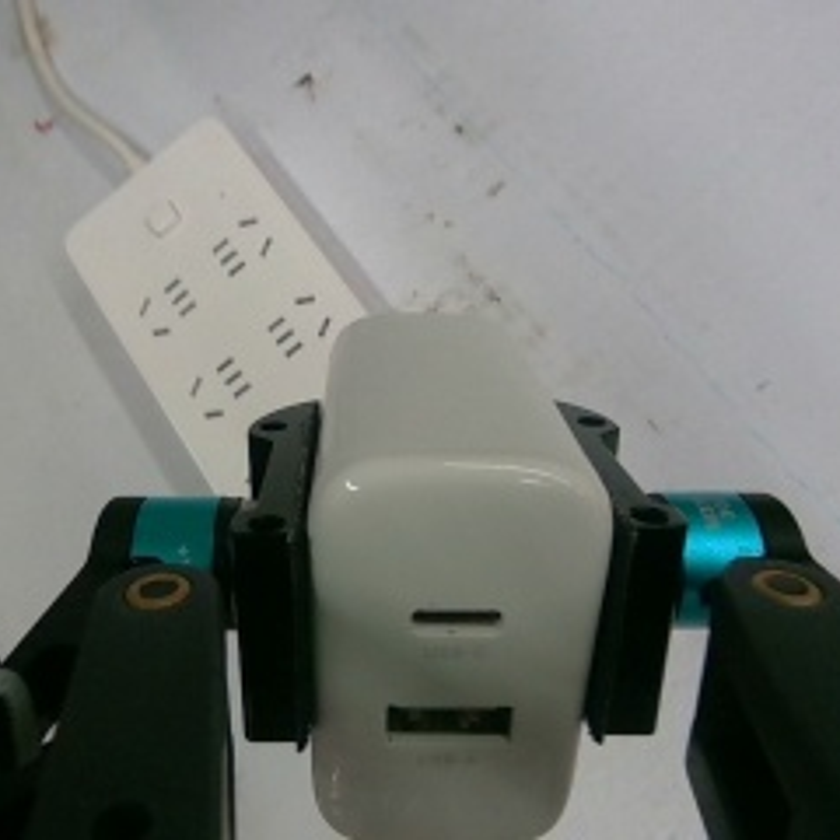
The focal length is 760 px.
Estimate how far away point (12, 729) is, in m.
0.07
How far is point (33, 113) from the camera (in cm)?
37.8
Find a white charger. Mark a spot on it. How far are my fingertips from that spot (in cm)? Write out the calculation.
Where the fingertips would meet: at (405, 463), depth ≈ 11.2 cm
White charger: at (463, 519), depth ≈ 7.3 cm
Ahead = object depth − fingertip depth = 7.3 − 11.2 = -3.9 cm
Right of the fingertips ≈ 0.3 cm
Down from the fingertips ≈ 0.3 cm
Straight-line distance = √(ahead² + right² + down²) = √((-3.9)² + 0.3² + 0.3²) = 3.9 cm
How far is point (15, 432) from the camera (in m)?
0.35
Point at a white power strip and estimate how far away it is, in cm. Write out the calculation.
Location: (225, 299)
Opposite edges: (140, 369), (314, 238)
Apparent size = √((314 − 140)² + (369 − 238)²) = 218 px
Actual size ≈ 8.6 cm
Depth = focal length × actual size / apparent size = 760 × 8.6 / 218 = 30.0 cm
